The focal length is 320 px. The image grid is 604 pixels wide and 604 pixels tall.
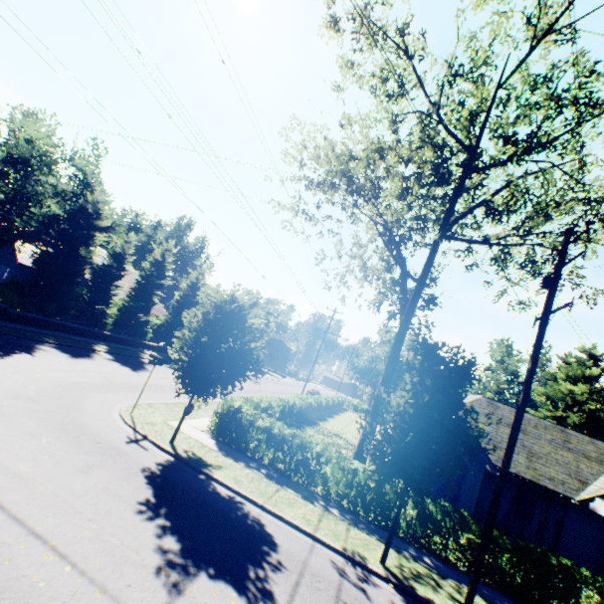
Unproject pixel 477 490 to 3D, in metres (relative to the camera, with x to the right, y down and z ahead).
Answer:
(10.54, 11.33, 18.86)

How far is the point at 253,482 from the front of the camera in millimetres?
11262

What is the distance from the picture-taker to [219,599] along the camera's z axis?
584cm

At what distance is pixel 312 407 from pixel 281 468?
68.1 ft

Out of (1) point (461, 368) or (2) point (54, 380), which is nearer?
(1) point (461, 368)

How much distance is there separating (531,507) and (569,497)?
217 centimetres

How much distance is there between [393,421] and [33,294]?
24807 mm

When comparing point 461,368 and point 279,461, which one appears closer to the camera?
point 461,368

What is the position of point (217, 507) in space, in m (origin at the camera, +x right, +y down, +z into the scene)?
(-2.37, 5.80, 8.89)

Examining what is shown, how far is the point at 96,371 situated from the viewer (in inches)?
681

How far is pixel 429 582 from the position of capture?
366 inches

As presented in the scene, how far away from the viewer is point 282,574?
722cm

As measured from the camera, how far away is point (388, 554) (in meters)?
9.98

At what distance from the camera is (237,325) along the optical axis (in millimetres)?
12246

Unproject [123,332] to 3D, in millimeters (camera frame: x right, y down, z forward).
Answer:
(-17074, 3014, 30748)

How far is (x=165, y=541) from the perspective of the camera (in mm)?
6760

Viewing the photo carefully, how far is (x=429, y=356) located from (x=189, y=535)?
8427 mm

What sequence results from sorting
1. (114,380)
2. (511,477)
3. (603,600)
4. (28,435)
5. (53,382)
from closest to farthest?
(28,435) → (603,600) → (53,382) → (114,380) → (511,477)

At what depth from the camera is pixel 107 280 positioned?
2677 cm

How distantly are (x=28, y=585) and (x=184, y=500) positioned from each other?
417cm

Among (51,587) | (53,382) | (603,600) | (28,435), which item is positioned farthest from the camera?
(53,382)

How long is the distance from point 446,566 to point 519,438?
15295 millimetres
